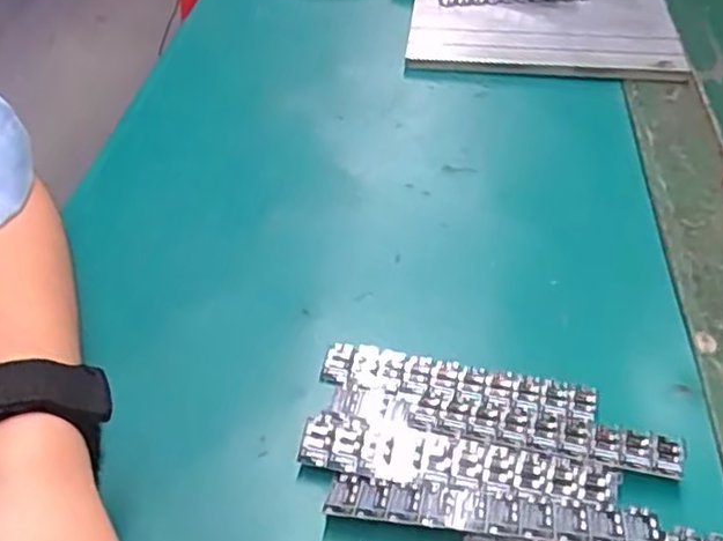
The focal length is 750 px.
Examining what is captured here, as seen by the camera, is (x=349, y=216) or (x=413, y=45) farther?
(x=413, y=45)

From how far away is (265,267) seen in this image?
351 millimetres

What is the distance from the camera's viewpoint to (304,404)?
29.5cm

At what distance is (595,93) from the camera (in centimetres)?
47.2

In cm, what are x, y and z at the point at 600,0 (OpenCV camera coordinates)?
(17.5, -19.8, 54.7)

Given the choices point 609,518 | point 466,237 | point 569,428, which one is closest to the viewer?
point 609,518

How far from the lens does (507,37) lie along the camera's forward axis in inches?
20.08

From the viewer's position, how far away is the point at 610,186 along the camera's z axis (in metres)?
0.394

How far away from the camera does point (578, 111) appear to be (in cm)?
45.2

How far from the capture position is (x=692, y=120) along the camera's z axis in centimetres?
44.2

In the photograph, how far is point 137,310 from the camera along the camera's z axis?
12.72 inches

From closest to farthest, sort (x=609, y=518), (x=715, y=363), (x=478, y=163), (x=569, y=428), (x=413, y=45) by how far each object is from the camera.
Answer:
1. (x=609, y=518)
2. (x=569, y=428)
3. (x=715, y=363)
4. (x=478, y=163)
5. (x=413, y=45)

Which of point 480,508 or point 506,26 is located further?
point 506,26

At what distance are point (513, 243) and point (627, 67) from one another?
0.191 metres

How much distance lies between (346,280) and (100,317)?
110 millimetres

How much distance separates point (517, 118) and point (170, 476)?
29.2cm

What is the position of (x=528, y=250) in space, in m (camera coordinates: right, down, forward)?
(0.081, -0.010, 0.362)

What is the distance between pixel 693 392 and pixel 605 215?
11.1 cm

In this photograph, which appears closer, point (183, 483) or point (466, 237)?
point (183, 483)

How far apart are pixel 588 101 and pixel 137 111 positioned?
0.904 feet

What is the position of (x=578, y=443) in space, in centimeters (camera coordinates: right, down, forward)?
(8.0, 6.3, 27.3)

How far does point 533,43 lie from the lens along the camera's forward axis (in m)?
0.505

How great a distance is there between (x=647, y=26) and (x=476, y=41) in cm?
12.5
